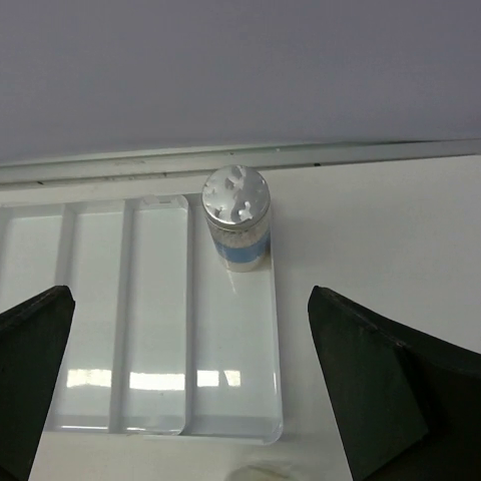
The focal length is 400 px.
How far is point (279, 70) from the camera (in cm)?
39.9
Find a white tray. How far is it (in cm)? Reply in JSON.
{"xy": [172, 353], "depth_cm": 44.1}
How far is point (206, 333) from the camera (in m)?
0.445
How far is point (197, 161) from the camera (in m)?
0.548
